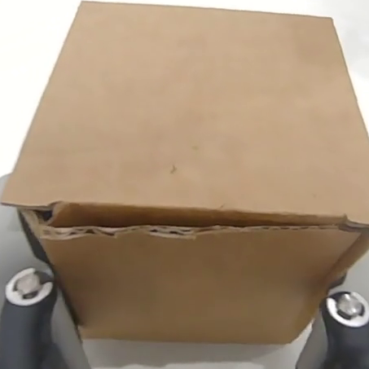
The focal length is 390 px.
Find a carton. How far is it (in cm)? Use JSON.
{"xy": [195, 128], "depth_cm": 9.6}
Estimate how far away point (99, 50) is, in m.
0.11
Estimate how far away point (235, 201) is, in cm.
8.4
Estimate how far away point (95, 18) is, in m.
0.12
